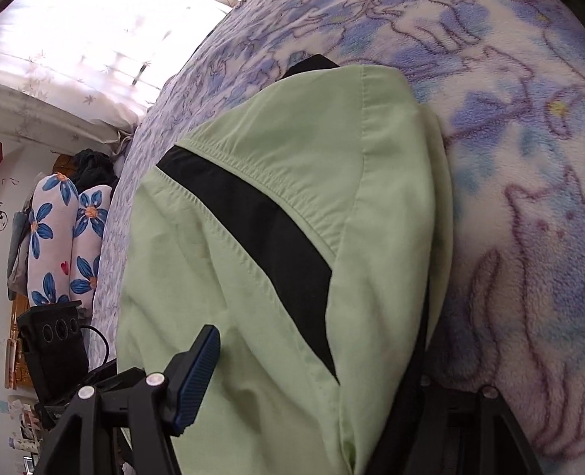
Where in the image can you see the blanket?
[534, 226]

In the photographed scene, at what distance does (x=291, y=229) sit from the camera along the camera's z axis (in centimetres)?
10.0

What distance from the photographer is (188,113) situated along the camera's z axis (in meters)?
0.41

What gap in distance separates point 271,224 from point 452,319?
83 millimetres

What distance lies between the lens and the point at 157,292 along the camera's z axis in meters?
0.15

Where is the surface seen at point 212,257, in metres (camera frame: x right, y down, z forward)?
(-0.044, 0.010, 0.133)

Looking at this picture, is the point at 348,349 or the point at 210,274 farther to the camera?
the point at 210,274

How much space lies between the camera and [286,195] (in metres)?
0.11

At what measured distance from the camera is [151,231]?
0.18 metres

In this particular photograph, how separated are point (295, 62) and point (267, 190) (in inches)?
6.58

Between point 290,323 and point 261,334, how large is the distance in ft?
0.05

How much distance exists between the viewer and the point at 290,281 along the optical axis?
0.307 ft

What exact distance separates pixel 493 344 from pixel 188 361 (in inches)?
4.39

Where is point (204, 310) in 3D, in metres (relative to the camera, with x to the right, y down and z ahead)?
(-0.050, 0.040, 0.132)

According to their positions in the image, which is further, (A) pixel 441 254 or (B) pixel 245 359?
(B) pixel 245 359

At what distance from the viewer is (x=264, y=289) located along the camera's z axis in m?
0.10

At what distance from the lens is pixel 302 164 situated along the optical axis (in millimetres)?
106

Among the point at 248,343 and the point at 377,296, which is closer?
the point at 377,296
